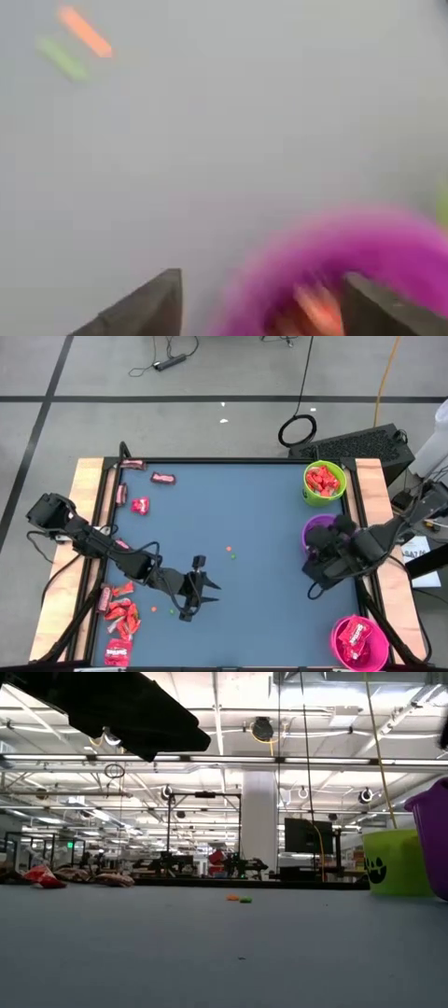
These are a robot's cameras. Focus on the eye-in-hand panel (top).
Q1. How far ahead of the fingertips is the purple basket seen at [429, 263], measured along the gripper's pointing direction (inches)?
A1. 3.4 inches

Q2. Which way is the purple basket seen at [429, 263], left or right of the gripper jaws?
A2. right

